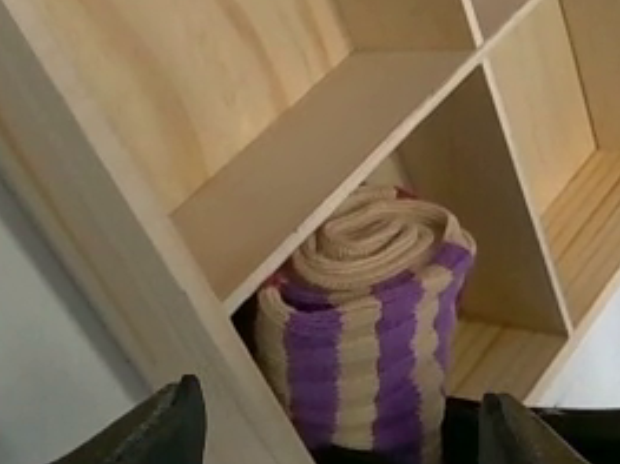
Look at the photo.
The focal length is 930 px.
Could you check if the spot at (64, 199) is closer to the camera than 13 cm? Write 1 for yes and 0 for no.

0

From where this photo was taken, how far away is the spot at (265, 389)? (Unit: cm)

approx. 20.5 cm

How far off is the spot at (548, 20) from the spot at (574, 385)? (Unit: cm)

approx. 16.2 cm

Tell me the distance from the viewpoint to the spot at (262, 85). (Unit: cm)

approx. 26.1 cm

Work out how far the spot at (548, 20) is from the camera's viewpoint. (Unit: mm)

approx. 357 mm

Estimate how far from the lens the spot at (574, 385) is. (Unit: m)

approx. 0.408 m

